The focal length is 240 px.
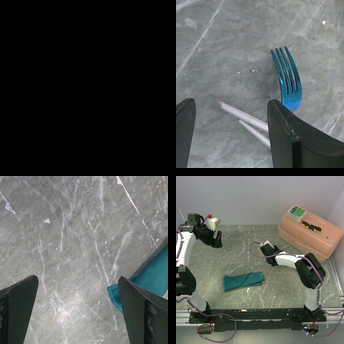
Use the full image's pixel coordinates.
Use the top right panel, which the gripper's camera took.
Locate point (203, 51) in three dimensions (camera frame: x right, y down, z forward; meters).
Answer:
(-0.039, -0.022, 0.162)

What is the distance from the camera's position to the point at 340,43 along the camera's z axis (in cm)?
27.2

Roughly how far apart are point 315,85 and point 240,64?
0.10 m

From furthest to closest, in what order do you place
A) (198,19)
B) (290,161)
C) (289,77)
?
1. (289,77)
2. (198,19)
3. (290,161)

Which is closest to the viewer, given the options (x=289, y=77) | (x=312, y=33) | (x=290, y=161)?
(x=290, y=161)

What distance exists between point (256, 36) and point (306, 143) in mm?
125

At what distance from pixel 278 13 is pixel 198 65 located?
0.265 ft

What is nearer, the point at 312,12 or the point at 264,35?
the point at 264,35

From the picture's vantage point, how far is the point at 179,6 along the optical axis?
0.469 ft

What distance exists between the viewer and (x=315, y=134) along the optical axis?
91 millimetres

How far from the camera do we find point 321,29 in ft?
0.80

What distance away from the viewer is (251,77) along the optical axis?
19.8 centimetres

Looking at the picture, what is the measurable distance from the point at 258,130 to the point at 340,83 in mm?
129

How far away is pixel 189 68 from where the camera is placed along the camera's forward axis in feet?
0.52

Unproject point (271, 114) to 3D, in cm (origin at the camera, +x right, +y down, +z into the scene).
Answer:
(0.5, 1.5, 12.5)

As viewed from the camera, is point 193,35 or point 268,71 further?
point 268,71

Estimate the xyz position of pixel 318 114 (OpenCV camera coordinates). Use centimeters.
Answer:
(6.5, 3.4, 28.1)

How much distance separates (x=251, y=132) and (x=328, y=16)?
0.14m

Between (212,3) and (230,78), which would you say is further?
(230,78)

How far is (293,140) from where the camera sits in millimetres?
83

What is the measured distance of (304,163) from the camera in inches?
2.59

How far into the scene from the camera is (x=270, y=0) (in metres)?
0.19

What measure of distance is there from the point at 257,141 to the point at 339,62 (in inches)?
5.20
